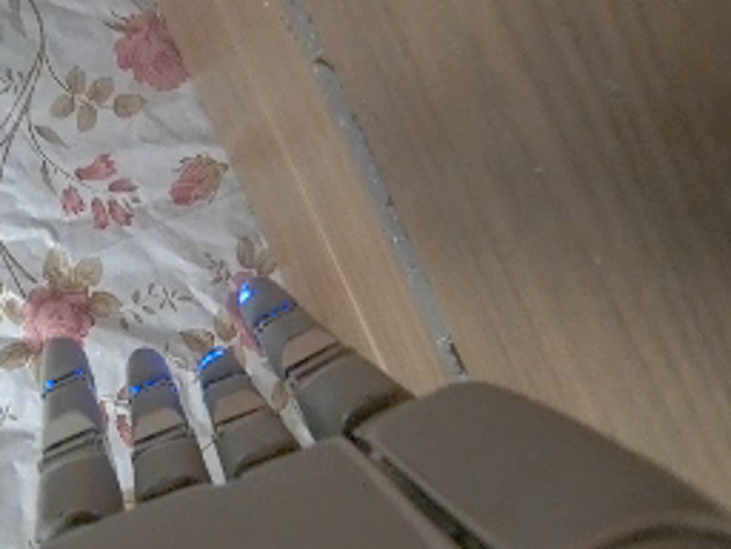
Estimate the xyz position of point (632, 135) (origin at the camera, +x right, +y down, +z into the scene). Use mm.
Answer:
(43, -22, 138)

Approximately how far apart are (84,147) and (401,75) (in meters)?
0.335

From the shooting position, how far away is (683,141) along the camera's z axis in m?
0.129

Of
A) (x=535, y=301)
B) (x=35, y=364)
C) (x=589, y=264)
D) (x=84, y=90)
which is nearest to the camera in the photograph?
(x=589, y=264)

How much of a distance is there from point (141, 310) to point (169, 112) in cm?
14.2

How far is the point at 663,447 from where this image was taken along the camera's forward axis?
17.1cm

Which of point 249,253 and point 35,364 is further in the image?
point 249,253

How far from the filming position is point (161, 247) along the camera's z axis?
46.6cm

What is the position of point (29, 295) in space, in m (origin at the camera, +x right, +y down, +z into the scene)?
(-0.244, 0.012, 0.426)

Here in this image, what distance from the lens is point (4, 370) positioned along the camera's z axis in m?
0.413

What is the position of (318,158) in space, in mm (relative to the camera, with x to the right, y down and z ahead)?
(-24, -47, 298)

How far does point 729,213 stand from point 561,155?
0.036 m

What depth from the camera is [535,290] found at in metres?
0.188

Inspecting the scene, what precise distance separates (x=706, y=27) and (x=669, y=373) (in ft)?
0.219

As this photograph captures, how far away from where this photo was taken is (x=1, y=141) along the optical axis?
0.434 meters

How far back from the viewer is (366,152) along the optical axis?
0.810 feet

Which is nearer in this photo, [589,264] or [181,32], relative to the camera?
[589,264]

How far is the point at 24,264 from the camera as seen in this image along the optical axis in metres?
0.428

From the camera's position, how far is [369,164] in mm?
249

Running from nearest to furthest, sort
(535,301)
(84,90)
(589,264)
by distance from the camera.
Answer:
(589,264) < (535,301) < (84,90)

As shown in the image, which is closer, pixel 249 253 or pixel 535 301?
pixel 535 301

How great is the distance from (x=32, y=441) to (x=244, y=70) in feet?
0.922
